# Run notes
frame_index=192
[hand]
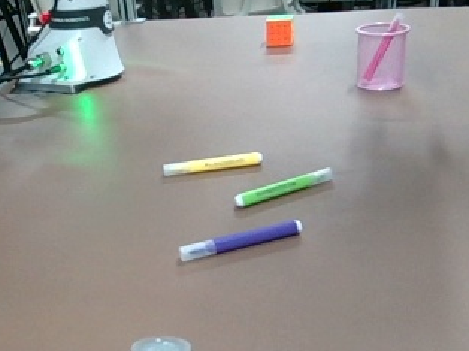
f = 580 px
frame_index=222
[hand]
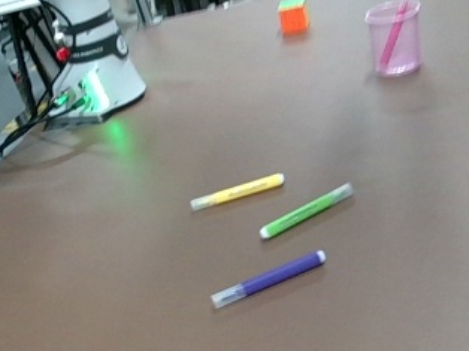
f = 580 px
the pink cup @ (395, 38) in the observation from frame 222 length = 12.7 centimeters
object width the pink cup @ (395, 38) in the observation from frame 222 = 7.6 centimeters
